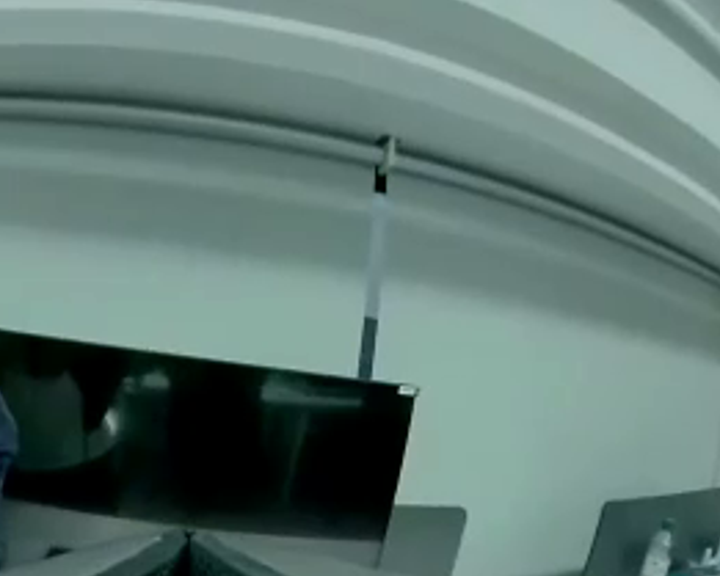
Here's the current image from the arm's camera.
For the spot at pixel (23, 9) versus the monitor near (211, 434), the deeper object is the spot at pixel (23, 9).
